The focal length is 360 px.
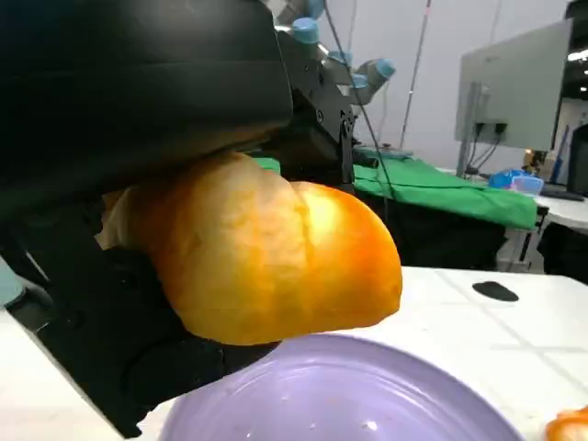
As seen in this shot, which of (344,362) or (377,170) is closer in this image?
(344,362)

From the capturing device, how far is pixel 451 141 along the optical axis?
2.14 m

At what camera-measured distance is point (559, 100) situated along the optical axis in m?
1.02

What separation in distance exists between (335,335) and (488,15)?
230.8cm

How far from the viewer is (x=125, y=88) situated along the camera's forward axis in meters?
0.06

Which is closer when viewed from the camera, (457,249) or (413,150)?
(457,249)

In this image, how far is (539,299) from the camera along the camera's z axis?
0.51m

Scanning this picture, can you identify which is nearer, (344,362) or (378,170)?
(344,362)

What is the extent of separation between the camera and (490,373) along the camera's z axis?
32.3cm

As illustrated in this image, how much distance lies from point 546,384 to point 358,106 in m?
1.14

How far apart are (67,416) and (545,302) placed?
56.5cm

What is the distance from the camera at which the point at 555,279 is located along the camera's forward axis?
61.3cm

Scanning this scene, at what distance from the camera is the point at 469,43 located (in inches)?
78.77

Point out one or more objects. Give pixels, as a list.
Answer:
- roll (266, 258)

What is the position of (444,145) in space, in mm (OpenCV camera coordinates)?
(863, -456, 2143)

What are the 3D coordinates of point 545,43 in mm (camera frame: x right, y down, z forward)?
(717, -522, 1041)

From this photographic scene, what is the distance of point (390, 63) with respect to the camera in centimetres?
130.3

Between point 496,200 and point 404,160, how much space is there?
695 mm
